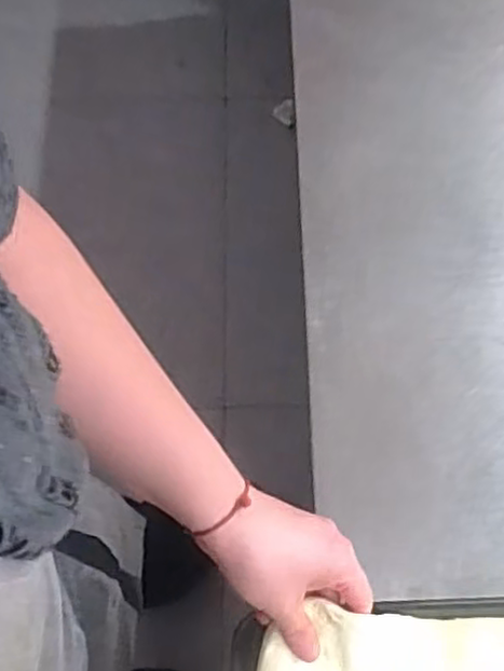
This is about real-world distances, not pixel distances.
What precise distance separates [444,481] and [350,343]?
152mm

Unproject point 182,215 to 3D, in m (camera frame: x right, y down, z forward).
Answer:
(-0.161, -0.287, 1.990)

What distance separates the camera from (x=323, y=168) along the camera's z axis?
2.492ft

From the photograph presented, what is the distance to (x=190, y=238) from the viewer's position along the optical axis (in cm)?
199.6

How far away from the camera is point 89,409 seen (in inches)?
15.06

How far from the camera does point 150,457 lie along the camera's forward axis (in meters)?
0.394

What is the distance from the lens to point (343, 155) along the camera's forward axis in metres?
0.765

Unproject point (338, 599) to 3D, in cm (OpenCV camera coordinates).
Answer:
(5.7, 17.4, 46.9)

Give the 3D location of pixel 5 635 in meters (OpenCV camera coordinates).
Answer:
(-0.079, 0.098, 0.241)

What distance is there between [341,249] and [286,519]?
13.09 inches

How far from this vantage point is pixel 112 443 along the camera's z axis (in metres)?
0.391

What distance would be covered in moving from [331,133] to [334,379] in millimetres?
278

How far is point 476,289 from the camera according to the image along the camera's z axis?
66.3 centimetres

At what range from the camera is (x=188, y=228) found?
199.1 cm

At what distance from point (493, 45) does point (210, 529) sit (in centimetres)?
64.4

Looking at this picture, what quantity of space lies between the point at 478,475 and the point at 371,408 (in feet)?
0.341

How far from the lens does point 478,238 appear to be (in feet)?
2.252
